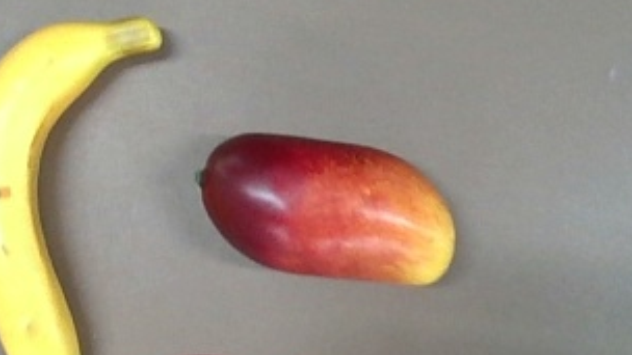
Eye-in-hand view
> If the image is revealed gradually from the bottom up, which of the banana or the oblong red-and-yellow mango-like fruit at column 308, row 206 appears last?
the banana
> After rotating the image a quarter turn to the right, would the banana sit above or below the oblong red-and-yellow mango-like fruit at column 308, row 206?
above
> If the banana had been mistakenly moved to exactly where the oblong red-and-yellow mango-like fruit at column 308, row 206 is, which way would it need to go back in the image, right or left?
left
